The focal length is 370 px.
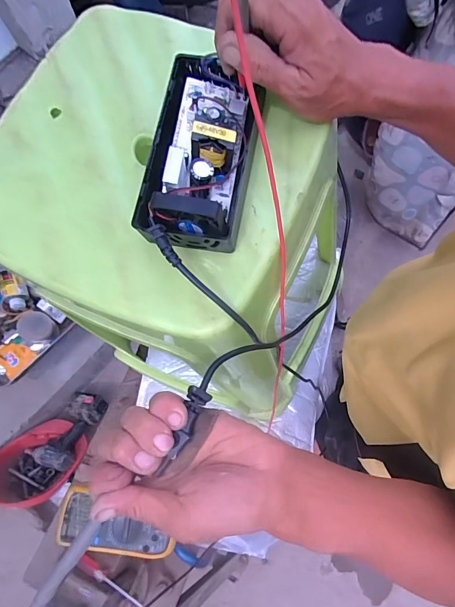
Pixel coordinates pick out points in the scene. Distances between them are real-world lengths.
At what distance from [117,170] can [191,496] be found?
0.28m

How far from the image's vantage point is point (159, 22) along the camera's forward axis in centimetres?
40.7

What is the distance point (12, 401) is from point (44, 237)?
3.412 ft

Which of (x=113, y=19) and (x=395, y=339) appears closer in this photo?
(x=395, y=339)

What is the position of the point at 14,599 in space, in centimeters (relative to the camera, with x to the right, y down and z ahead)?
(-58.6, 85.5, 107.0)

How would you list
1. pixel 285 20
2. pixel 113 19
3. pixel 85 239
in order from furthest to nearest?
pixel 113 19 > pixel 85 239 > pixel 285 20

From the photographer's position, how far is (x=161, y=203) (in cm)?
28.0

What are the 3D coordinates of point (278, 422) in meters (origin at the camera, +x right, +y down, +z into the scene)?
(0.108, 0.245, 0.706)

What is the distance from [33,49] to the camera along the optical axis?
1.31 meters

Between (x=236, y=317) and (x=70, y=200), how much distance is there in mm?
184

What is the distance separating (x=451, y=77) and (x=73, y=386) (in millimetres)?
1229

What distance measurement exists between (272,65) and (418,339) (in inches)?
10.14

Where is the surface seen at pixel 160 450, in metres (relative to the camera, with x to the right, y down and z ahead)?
(-0.041, 0.100, 0.245)

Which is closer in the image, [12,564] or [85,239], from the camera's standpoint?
[85,239]

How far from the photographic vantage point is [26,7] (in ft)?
3.95

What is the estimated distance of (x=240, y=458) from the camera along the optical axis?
255mm

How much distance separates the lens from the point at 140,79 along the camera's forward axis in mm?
396

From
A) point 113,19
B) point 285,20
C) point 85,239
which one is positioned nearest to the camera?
point 285,20

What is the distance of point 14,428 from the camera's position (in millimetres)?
1174

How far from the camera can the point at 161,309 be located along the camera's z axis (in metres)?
0.32

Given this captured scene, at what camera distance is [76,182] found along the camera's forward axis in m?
0.37

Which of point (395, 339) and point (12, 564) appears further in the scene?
point (12, 564)

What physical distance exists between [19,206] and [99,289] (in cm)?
11.1
